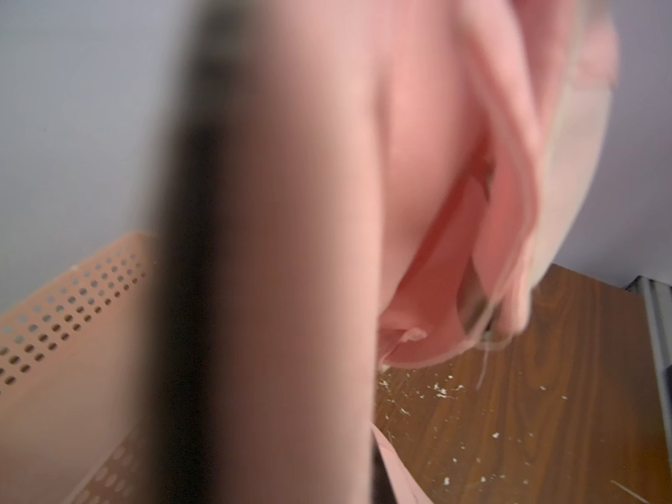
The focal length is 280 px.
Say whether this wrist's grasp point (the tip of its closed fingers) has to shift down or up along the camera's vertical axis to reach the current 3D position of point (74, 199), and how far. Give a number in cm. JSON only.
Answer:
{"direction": "up", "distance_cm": 12.2}

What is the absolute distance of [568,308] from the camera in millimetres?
444

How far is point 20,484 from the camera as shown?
242 mm

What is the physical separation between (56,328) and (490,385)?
52.7cm

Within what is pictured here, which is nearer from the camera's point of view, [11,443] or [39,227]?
[11,443]

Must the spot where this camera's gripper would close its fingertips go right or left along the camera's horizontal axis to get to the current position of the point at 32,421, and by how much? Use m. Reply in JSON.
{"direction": "left", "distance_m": 0.319}

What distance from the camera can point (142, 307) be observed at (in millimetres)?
394

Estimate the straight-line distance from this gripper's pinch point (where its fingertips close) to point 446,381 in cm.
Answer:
30.1

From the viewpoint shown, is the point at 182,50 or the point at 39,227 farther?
the point at 182,50

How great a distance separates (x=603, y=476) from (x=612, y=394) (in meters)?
0.11

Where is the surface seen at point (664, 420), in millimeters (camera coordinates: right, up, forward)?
(383, -182, 315)

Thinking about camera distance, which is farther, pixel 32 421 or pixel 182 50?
pixel 182 50

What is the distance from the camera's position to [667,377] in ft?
1.17

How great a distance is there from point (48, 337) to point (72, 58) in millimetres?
297

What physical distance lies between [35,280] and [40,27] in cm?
27.6

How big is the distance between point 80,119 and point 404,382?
49.8 centimetres

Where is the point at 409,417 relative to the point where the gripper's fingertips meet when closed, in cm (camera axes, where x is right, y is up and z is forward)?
(8.4, -11.8, 21.7)

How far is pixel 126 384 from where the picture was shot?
0.32m

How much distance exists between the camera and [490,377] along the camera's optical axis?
34.8cm

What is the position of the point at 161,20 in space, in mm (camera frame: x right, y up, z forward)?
(-225, 279, 388)

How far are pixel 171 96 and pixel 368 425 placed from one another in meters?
0.50

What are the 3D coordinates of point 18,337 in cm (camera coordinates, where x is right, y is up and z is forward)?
(-33.6, -8.4, 29.1)

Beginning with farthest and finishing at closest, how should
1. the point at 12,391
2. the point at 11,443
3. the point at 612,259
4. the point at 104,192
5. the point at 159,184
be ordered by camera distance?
the point at 612,259, the point at 159,184, the point at 104,192, the point at 12,391, the point at 11,443

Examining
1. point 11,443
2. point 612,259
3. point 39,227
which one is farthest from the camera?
point 612,259

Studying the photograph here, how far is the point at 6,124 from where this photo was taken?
310mm

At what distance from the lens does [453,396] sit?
327 mm

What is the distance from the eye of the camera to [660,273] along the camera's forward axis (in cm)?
48.7
